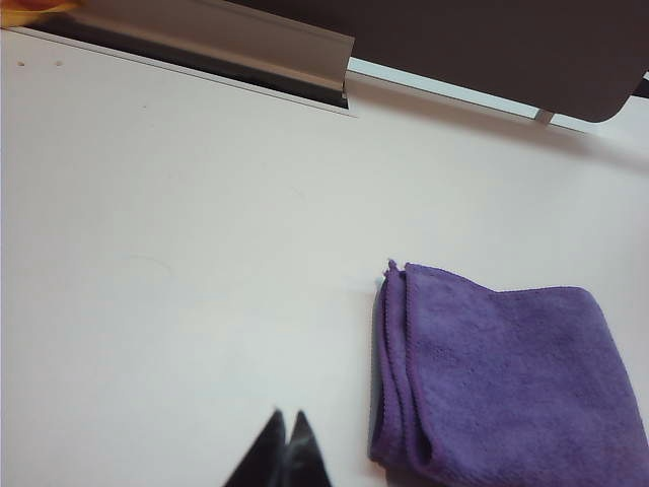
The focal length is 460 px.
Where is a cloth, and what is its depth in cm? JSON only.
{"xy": [507, 387], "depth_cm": 24.6}
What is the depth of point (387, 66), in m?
0.626
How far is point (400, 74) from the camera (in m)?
0.680
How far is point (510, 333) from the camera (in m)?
0.281
